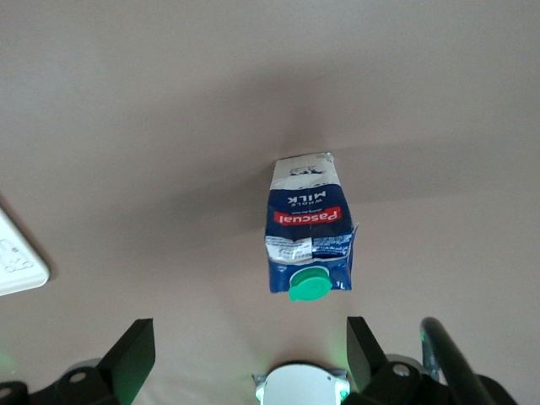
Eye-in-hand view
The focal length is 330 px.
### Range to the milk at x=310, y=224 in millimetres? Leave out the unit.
269

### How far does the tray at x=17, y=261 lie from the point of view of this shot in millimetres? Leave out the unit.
564

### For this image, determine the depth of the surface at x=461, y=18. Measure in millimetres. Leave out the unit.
337

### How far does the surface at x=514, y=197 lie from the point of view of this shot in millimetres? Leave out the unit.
423

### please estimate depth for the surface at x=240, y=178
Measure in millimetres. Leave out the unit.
451

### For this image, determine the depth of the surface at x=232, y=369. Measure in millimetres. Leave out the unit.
657

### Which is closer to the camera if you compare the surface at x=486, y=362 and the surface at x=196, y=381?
surface at x=486, y=362

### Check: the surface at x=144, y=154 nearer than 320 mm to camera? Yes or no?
no

